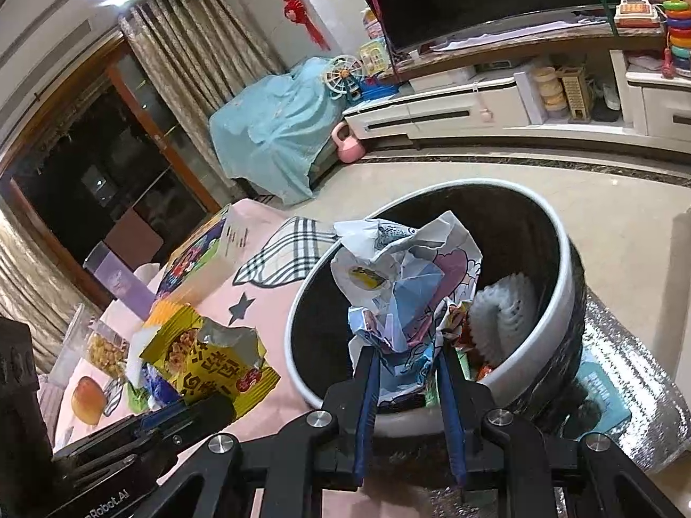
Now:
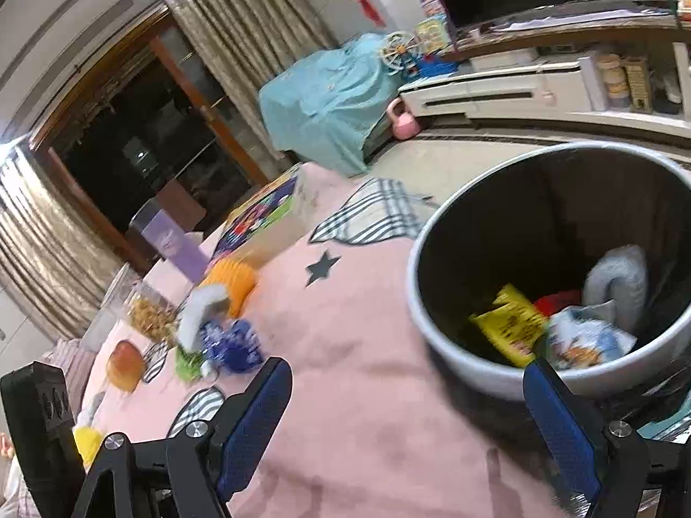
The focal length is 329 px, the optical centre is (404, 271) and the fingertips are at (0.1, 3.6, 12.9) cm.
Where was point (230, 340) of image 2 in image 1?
[163, 378]
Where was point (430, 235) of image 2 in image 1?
[310, 285]
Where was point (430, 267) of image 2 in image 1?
[309, 315]
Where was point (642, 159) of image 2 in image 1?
[511, 194]
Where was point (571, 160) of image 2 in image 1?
[450, 198]
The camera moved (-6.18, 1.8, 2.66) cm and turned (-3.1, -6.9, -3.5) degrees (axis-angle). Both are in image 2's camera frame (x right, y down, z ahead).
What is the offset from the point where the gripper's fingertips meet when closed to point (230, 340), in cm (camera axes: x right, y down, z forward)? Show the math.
In image 1: (163, 378)
Lens distortion: too large to triangulate
Estimated depth ≈ 25.2 cm
Right of the camera ≈ -15.1 cm
Down from the camera ≈ 5.9 cm
From the fingertips = (right, down, depth) - fingertips = (-15.1, 5.9, 25.2) - (0.1, 3.6, 12.9) = (-15.2, 2.3, 12.3) cm
Between the fingers? no
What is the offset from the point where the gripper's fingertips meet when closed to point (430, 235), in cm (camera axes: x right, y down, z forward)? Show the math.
In image 1: (310, 285)
Lens distortion: small
With the camera's turn undone = (310, 285) rotated by (3.1, 6.9, 3.5) degrees = (352, 263)
Parallax in x = 352 - 430 = -78 px
Pixels from centre = 352 - 404 = -52 px
Depth = (focal length × move right - pixels from centre × move ahead) / parallax = (329 × (-6.18) - (-52) × 2.66) / (-78) = (-2033.22 - (-138.32)) / (-78) = -1894.9 / (-78) = 24.3 cm
Right of the camera = (x - centre x) × depth / focal length = (430 - 404) × 24.3 / 329 = 1.9 cm
Down from the camera = (y - centre y) × depth / focal length = (235 - 271) × 24.3 / 329 = -2.7 cm
From the fingertips = (right, down, depth) - fingertips = (1.9, -2.7, 24.3) - (0.1, 3.6, 12.9) = (1.8, -6.3, 11.4) cm
Between the fingers? no
